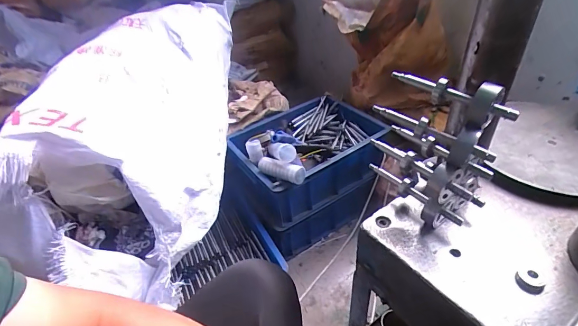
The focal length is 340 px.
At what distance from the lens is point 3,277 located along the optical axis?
0.27 meters

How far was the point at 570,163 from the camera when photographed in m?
0.55

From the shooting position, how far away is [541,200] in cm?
50.9

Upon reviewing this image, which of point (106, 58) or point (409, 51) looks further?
point (409, 51)

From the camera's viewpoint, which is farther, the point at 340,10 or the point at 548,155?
the point at 340,10

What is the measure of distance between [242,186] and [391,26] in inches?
26.88

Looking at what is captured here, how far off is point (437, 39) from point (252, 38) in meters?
0.83

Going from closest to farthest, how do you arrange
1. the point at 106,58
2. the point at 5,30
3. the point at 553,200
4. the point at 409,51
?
the point at 553,200 → the point at 106,58 → the point at 409,51 → the point at 5,30

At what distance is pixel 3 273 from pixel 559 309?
0.56m

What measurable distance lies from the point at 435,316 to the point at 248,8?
1312 mm

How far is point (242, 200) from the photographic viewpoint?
3.371 ft

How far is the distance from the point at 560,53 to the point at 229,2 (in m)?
0.98

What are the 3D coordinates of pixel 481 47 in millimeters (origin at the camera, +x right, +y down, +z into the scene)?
(234, -141, 412)

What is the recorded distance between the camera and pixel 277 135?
90.6 centimetres

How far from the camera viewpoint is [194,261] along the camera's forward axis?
95.6cm

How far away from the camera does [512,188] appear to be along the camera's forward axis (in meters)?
0.53

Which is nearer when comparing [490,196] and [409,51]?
[490,196]

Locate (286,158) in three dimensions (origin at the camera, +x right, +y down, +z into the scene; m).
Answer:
(-0.006, -0.011, 0.833)

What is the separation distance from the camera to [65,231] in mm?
623

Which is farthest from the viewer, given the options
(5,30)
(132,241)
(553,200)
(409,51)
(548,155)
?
(5,30)

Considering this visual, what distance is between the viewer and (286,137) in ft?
2.96

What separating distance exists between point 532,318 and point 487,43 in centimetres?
32.3

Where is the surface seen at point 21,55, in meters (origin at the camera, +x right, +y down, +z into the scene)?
(-1.157, -0.465, 1.463)
